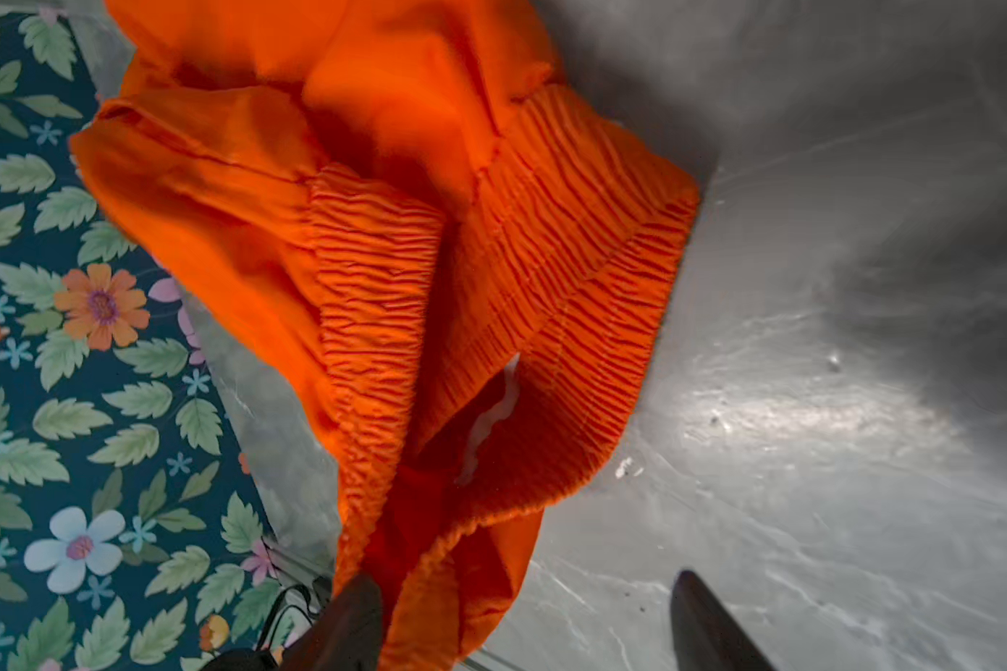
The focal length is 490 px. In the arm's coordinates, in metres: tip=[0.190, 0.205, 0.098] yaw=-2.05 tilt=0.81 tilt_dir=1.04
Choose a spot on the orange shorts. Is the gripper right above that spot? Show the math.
Orange shorts: pixel (350, 152)
Spot straight below the gripper: (715, 406)
Gap right in the picture ~ -0.133 m
Gap up in the picture ~ 0.063 m
Picture right, in the arm's axes = (cos(yaw), sin(yaw)) = (cos(-2.05), sin(-2.05)) = (-0.461, -0.887)
Picture up, in the arm's axes = (-sin(yaw), cos(yaw)) = (0.887, -0.461)
Move = gap right * picture right + gap up * picture up = -0.133 * (-0.461, -0.887) + 0.063 * (0.887, -0.461) = (0.117, 0.089) m
Goal = tip + move = (0.190, 0.205) + (0.117, 0.089) = (0.307, 0.294) m
Distance to move = sqrt(0.117**2 + 0.089**2) = 0.147 m
Lined up (within 0.02 m)? 0.147 >= 0.02, so no
